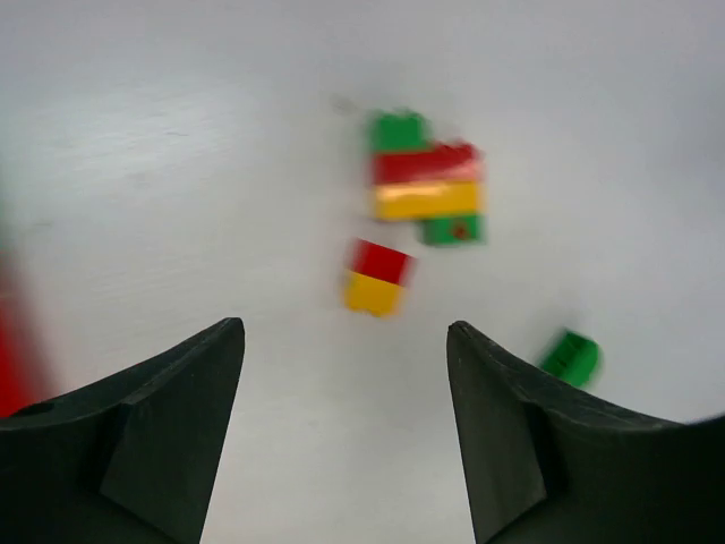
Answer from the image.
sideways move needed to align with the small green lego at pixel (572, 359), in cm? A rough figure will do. Just about 16 centimetres right.
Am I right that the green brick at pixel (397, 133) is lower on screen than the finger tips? No.
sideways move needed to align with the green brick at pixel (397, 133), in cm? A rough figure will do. Just about 3 centimetres right.
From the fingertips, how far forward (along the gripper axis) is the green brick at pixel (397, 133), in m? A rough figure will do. Roughly 0.15 metres ahead of the tips.
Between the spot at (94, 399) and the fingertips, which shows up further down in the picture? The spot at (94, 399) is further down in the picture.
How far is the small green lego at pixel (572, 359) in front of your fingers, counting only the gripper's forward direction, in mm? That'd be 73 millimetres.
